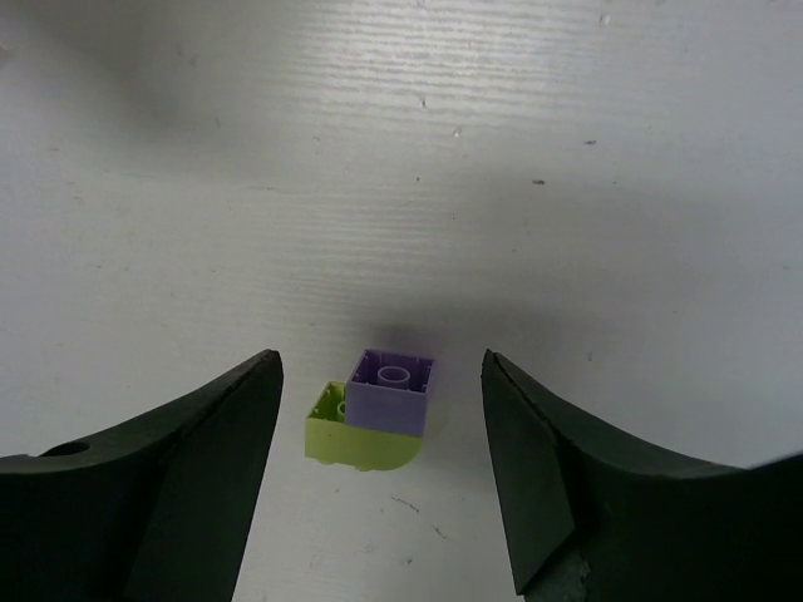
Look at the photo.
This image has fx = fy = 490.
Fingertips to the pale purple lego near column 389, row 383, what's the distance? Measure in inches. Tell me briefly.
Close to 1.8 inches.
